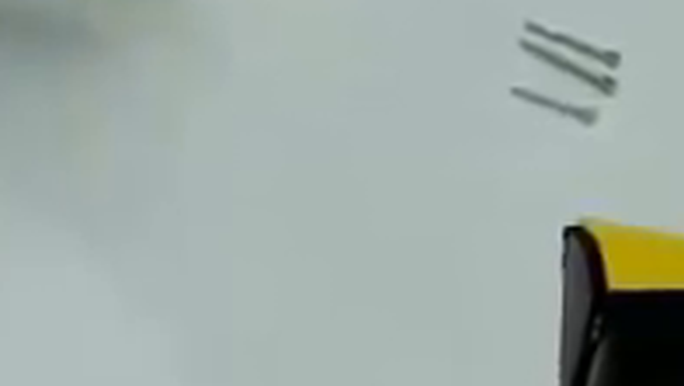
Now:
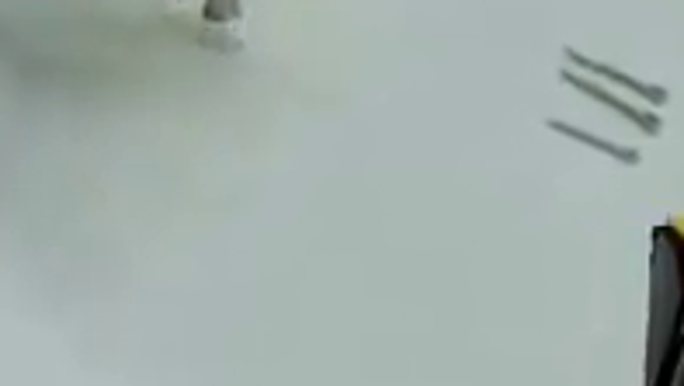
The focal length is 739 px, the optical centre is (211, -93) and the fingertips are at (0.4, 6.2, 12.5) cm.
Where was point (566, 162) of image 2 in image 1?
[528, 128]
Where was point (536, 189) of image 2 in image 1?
[498, 152]
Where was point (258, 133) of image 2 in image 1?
[236, 111]
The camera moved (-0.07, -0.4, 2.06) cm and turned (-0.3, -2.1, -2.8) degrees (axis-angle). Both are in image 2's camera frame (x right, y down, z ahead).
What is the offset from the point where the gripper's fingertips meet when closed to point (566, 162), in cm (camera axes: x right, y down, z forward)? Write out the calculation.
Match in image 1: (528, 128)
Lens distortion: too large to triangulate
Depth ≈ 24.1 cm
Right of the camera ≈ 13.2 cm
Down from the camera ≈ 9.5 cm
Offset = (right, down, depth) − fingertips = (13.2, 9.5, 24.1) − (0.4, 6.2, 12.5) = (12.8, 3.3, 11.6) cm
Would closing now pinch that exact spot? no
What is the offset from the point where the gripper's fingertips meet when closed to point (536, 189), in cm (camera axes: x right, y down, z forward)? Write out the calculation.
Match in image 1: (498, 152)
Lens distortion: too large to triangulate
Depth ≈ 23.3 cm
Right of the camera ≈ 11.6 cm
Down from the camera ≈ 10.1 cm
Offset = (right, down, depth) − fingertips = (11.6, 10.1, 23.3) − (0.4, 6.2, 12.5) = (11.2, 3.9, 10.8) cm
Would closing now pinch that exact spot? no
